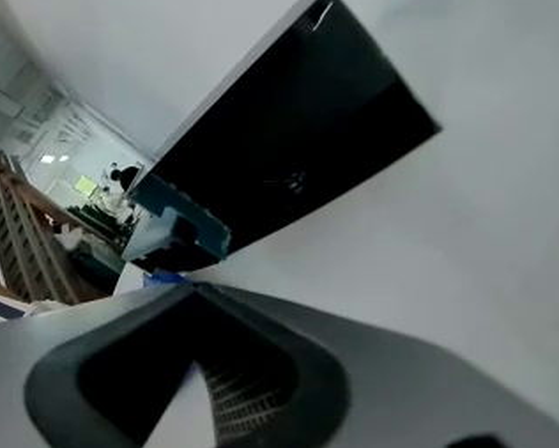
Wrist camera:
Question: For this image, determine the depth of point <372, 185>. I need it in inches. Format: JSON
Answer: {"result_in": 8.7}

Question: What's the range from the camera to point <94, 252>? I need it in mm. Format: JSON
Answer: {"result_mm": 2106}

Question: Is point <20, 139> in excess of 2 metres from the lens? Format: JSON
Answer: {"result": true}

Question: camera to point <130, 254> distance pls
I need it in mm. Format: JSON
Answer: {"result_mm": 337}

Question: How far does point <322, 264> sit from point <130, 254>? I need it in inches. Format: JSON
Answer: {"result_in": 10.4}

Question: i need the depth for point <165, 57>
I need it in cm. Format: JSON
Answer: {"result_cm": 65.2}

